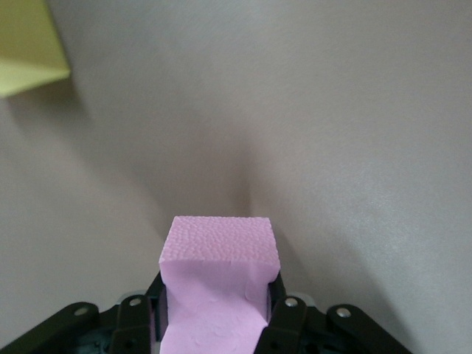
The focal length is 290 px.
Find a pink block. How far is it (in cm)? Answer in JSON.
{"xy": [218, 262], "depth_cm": 12.7}
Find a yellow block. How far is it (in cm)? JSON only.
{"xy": [33, 62], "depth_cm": 17.9}
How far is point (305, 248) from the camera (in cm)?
22.4
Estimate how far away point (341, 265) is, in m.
0.224
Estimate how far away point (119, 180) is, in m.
0.227
